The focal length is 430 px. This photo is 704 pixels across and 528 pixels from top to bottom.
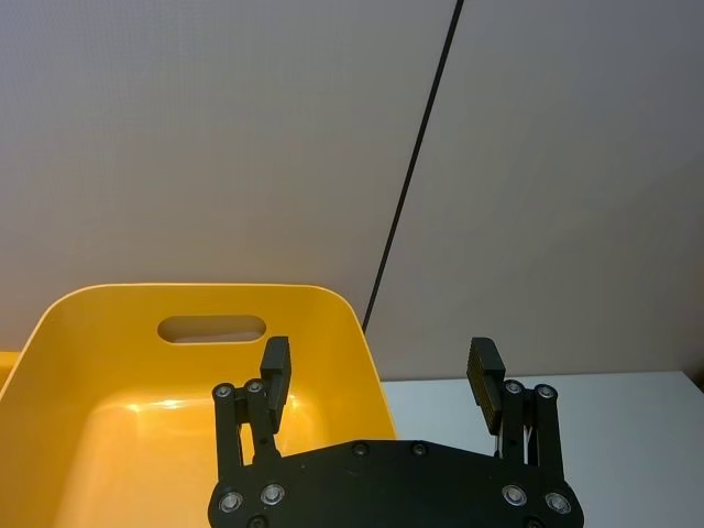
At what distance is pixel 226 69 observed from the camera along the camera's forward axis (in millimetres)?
227

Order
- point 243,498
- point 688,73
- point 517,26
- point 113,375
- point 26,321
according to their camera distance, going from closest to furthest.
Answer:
point 243,498, point 517,26, point 688,73, point 26,321, point 113,375

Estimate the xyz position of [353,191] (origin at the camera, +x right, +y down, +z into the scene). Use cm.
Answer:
(0.0, -4.8, 28.7)

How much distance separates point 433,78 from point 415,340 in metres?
0.232

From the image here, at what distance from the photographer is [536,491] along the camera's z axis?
0.360 feet

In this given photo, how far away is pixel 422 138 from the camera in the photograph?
0.270 meters

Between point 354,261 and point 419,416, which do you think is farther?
point 419,416

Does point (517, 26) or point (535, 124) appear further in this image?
point (535, 124)

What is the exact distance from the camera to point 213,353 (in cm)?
34.8

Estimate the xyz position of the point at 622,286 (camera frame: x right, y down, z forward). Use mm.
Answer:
(248, 21, 397)

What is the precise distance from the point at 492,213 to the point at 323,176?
0.423ft

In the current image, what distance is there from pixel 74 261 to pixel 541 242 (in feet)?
1.118

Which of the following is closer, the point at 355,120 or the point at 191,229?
the point at 355,120

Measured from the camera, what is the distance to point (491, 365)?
0.154 metres

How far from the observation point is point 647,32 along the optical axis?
0.250 meters

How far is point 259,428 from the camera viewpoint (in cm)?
13.5

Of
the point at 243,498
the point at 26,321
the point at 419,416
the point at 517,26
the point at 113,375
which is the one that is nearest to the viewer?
the point at 243,498

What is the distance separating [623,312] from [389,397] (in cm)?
24.6

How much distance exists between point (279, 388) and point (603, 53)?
26.3 centimetres

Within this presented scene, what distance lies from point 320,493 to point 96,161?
228 millimetres

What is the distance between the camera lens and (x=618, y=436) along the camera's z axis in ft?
1.443

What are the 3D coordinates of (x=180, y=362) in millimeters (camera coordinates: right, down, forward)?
(-138, 79, 344)

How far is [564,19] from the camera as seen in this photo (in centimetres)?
23.8
